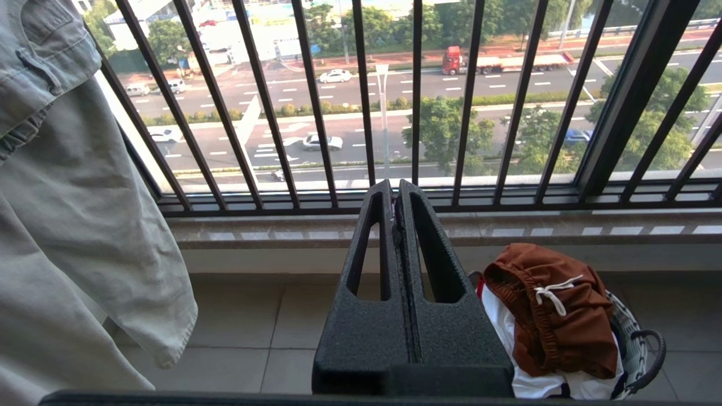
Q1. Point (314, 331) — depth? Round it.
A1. That's 51 inches.

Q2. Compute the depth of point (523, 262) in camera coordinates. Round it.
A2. It's about 30 inches away.

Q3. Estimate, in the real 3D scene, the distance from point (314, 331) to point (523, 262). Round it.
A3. Straight line: 32 inches.

